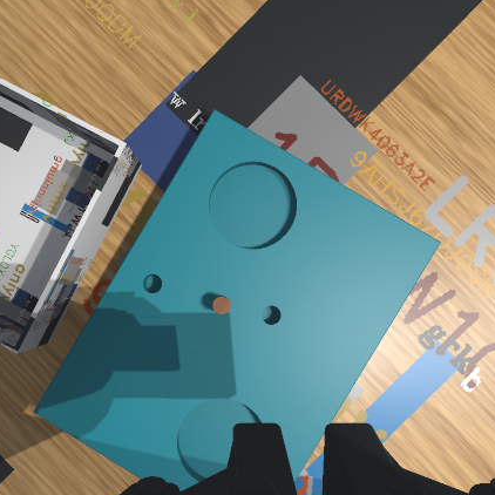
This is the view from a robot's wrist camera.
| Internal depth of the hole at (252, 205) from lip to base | 0.7 cm |
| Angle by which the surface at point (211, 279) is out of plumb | 90 deg |
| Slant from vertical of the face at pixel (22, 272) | 90 deg |
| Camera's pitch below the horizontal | 86 deg |
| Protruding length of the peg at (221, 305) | 1.3 cm |
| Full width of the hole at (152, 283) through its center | 0.9 cm |
